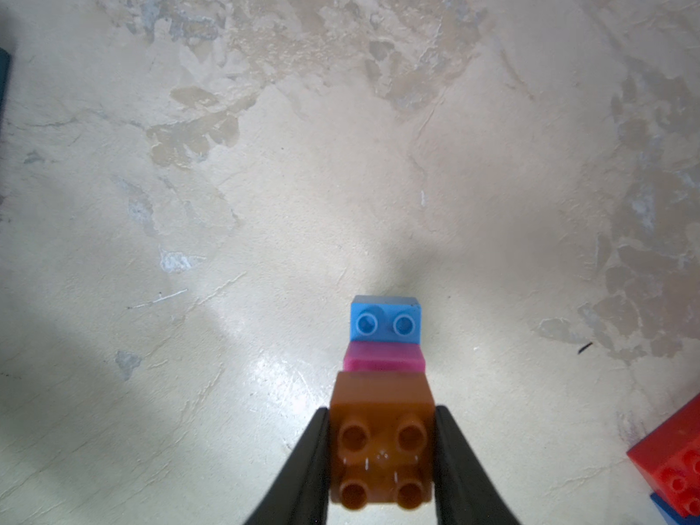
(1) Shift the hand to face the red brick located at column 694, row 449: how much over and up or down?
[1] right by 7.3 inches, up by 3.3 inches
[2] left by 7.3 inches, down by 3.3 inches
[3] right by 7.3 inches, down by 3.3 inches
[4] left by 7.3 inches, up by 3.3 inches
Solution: 3
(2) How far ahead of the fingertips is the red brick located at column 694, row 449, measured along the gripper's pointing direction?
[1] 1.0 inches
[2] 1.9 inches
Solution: 2
